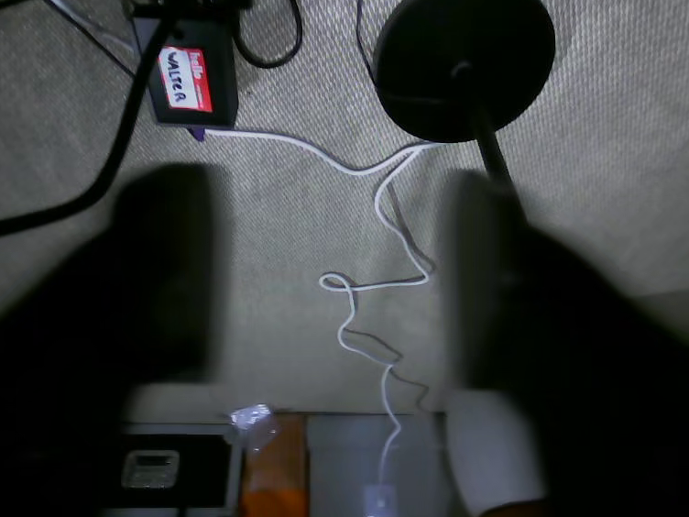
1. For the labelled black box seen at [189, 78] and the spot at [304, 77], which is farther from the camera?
The spot at [304, 77]
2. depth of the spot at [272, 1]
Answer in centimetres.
59.4 cm
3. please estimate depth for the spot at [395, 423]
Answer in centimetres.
165.7 cm
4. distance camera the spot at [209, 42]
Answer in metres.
0.543 m
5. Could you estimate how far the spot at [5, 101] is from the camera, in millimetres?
678 mm
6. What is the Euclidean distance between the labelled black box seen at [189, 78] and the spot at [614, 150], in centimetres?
64.0 cm
